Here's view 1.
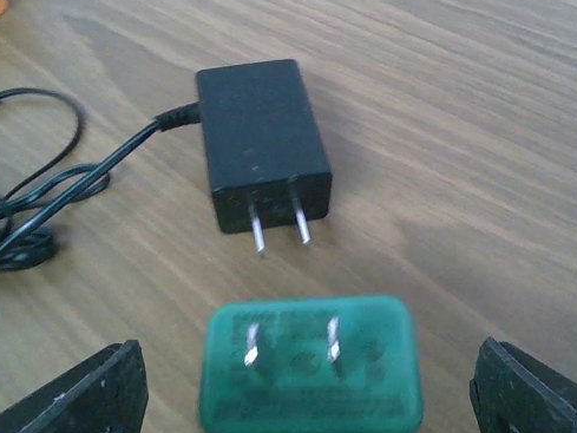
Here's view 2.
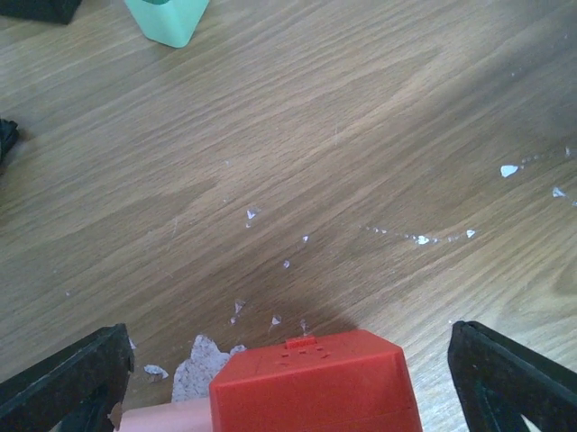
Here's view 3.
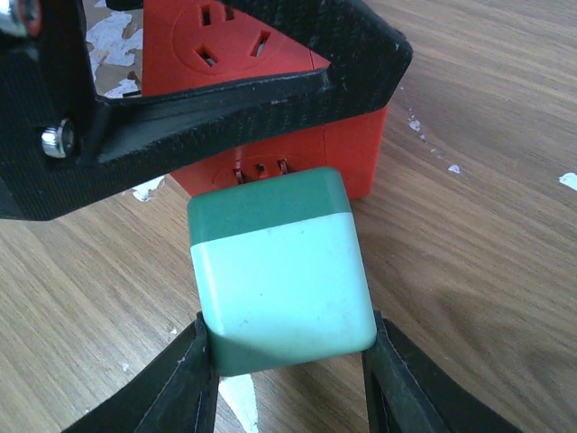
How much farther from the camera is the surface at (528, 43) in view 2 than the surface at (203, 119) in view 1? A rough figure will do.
50 millimeters

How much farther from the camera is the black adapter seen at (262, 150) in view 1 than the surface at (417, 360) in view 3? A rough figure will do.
60 millimeters

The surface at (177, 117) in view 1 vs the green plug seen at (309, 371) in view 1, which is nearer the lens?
The green plug seen at (309, 371) in view 1

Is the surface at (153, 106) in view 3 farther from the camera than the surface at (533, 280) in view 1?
No

